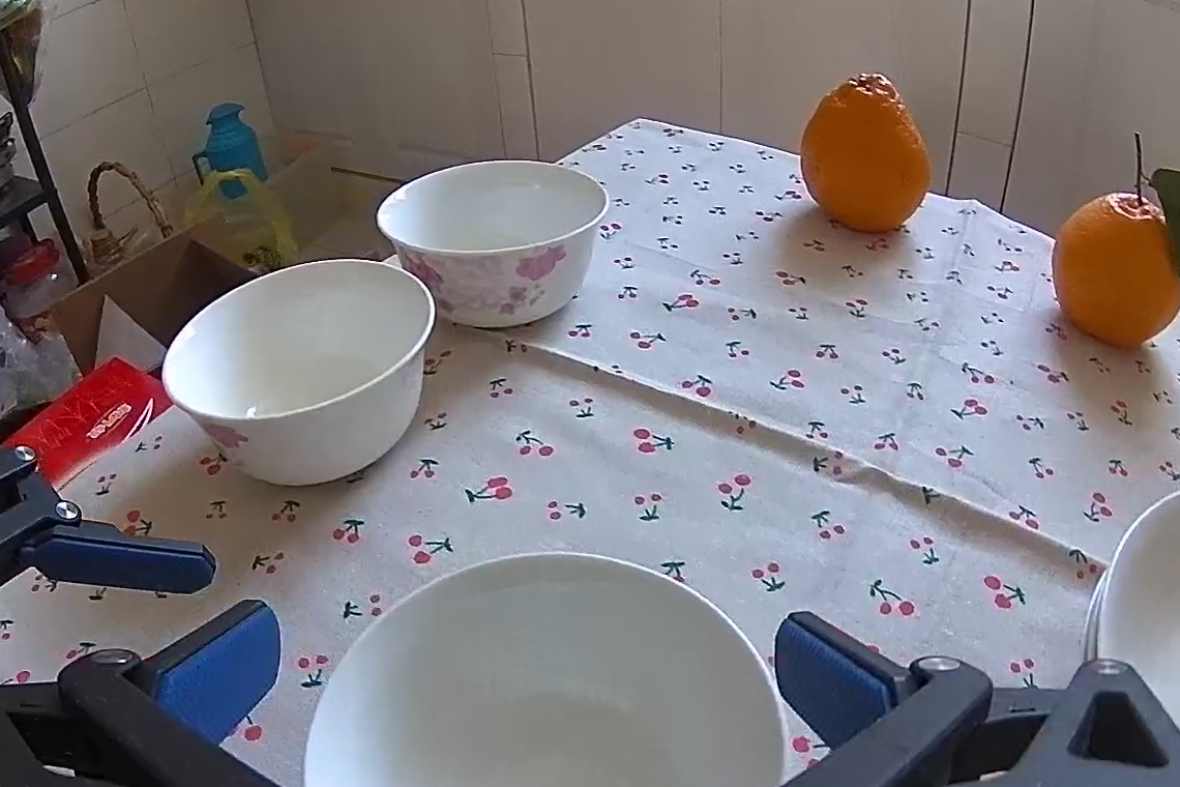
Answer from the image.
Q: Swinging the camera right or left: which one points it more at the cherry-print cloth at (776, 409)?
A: Right.
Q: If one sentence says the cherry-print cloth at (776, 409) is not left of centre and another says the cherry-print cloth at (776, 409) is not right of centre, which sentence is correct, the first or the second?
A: The first.
